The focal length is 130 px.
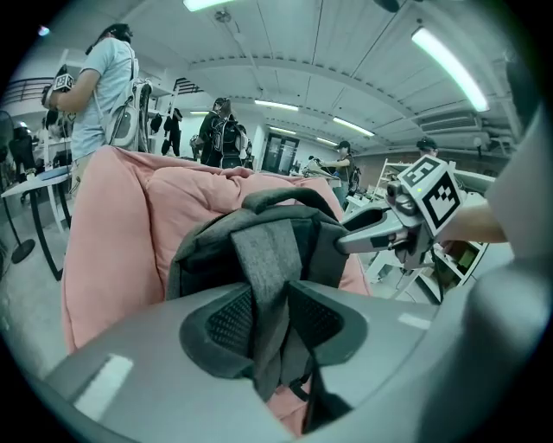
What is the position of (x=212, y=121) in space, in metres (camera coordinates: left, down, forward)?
(0.610, -1.001, 1.091)

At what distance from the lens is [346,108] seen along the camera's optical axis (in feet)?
8.442

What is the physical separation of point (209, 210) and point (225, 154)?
1269 millimetres

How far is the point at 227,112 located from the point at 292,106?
2.682 meters

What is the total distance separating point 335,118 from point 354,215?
399.2cm

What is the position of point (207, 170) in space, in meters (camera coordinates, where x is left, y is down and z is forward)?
(0.155, -0.117, 0.284)

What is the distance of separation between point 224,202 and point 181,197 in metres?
0.086

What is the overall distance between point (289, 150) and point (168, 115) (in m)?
4.155

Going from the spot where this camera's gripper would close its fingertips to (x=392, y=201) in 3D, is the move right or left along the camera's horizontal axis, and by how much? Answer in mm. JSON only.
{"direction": "right", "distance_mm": 178}

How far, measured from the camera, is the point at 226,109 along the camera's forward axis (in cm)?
109.4

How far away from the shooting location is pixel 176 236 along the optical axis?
217 millimetres

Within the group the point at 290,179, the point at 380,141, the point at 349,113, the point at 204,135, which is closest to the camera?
the point at 290,179

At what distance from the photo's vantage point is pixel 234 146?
1.329 metres

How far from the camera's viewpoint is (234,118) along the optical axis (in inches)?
46.78

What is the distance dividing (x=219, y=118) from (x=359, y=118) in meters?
3.893

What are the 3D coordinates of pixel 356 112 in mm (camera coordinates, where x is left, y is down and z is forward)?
(-2258, -2851, 2569)

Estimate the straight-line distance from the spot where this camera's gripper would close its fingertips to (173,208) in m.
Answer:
0.235

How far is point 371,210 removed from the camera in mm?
193

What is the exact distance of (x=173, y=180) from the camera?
21.8cm

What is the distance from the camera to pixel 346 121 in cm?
272.2

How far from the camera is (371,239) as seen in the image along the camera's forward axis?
144 mm

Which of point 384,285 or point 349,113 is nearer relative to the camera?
point 384,285

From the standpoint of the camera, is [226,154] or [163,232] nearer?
[163,232]

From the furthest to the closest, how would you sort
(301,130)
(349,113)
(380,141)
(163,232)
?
(301,130) → (380,141) → (349,113) → (163,232)

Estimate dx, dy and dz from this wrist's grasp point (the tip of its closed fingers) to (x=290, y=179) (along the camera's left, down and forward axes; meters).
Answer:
(-0.051, -0.181, 0.300)

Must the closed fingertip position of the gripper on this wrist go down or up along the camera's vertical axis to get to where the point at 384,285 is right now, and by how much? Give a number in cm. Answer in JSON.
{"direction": "down", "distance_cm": 78.3}

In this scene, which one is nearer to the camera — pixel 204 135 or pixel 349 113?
pixel 204 135
